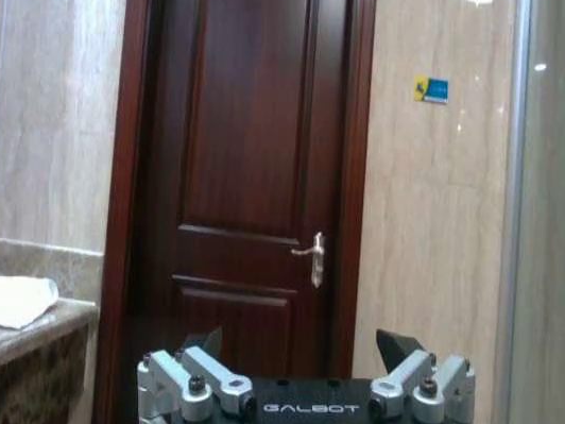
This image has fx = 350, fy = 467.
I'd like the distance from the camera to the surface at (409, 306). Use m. Roughly 1.092 m.
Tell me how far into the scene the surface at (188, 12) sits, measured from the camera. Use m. It's roughly 1.177 m from the lens.
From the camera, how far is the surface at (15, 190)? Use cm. 103.7 cm or so.
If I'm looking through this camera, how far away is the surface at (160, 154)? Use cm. Around 114.9 cm.
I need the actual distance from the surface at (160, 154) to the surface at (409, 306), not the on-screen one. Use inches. I get 34.9 in.
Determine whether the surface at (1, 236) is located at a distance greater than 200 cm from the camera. No.
